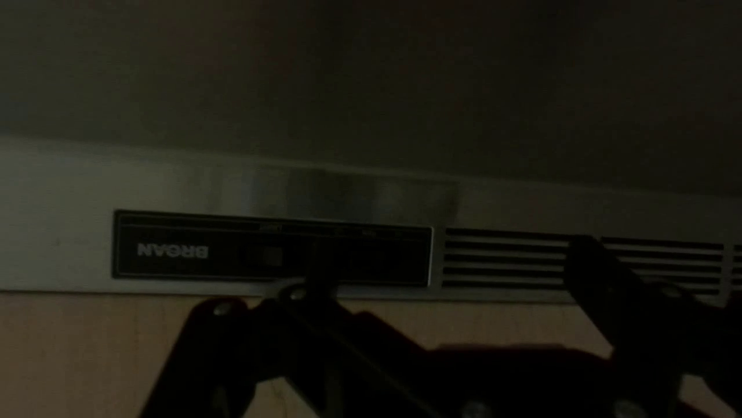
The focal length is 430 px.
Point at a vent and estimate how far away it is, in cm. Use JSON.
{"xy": [493, 259], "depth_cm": 21.7}
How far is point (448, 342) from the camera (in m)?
0.219
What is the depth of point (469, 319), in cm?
21.9
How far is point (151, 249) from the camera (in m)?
0.185
